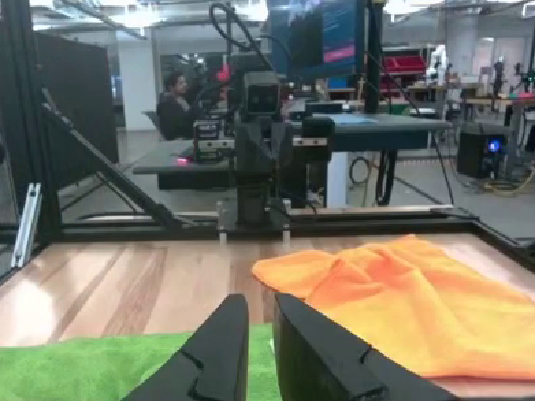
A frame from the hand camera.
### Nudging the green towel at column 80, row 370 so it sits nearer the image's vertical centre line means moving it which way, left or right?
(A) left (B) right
(B)

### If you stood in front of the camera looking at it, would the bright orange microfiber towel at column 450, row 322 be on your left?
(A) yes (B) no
(A)

